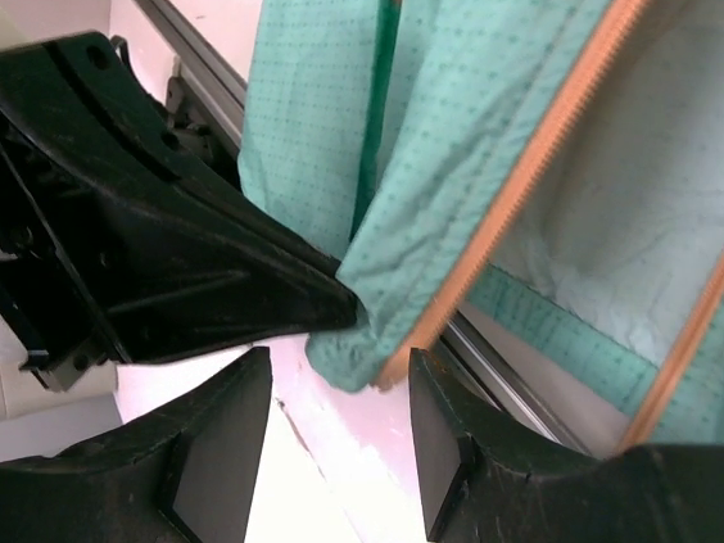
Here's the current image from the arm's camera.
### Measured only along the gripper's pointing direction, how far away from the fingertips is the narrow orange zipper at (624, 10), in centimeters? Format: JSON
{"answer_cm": 3.2}

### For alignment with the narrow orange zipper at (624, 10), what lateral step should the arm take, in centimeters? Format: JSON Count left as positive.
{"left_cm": -6.2}

